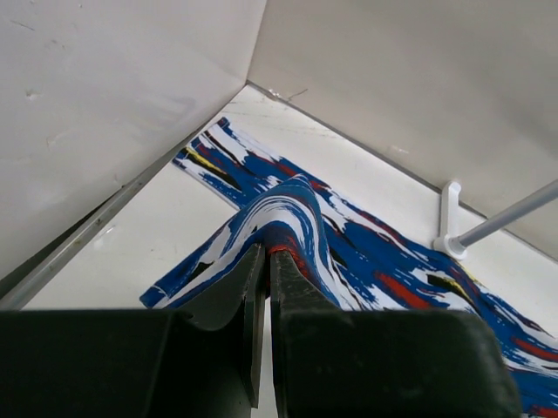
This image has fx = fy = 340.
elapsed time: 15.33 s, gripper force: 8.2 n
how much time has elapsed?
15.33 s have elapsed.
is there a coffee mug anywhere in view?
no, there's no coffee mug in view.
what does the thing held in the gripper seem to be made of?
fabric
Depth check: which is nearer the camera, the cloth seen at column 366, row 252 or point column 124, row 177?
Point column 124, row 177.
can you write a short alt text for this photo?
a black gripper pinches a colorful patterned cloth on a white surface.
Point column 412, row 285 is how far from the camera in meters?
0.593 meters.
